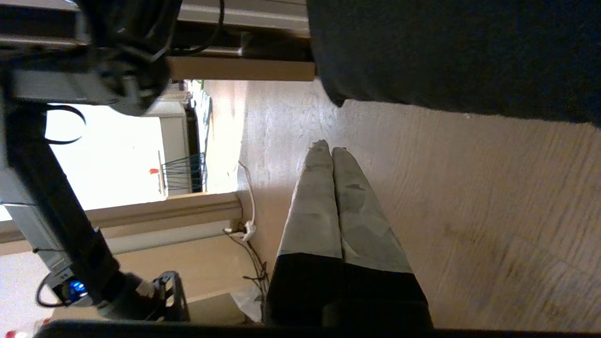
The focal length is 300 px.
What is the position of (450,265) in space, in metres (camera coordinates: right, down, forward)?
(0.201, 0.131, 0.412)

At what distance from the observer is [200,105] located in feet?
9.184

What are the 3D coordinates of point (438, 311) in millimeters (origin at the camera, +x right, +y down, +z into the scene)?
(199, 209, 444)

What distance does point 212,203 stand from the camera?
1.474 m

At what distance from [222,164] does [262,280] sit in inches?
37.08

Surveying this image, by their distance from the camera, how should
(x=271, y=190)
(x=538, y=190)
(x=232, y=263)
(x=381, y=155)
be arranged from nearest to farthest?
1. (x=538, y=190)
2. (x=381, y=155)
3. (x=271, y=190)
4. (x=232, y=263)

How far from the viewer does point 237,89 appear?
1418 millimetres

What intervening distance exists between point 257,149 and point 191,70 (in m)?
0.629

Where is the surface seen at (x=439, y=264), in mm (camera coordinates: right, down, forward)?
(194, 134, 431)

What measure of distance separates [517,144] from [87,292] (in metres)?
0.663

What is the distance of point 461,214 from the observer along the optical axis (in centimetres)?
38.7

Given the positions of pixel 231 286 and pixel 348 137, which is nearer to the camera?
pixel 348 137

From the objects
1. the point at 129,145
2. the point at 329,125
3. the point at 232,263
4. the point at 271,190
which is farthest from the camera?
the point at 129,145

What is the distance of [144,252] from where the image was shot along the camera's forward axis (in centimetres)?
134.4

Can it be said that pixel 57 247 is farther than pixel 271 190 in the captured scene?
No

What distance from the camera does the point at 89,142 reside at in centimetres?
281.2

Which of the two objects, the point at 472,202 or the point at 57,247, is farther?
the point at 57,247

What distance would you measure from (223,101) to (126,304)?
4.549ft

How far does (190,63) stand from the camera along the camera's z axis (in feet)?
1.920

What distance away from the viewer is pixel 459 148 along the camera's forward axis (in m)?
0.379

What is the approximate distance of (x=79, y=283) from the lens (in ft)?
1.631

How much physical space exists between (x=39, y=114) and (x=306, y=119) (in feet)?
1.702

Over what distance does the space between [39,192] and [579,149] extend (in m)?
0.655
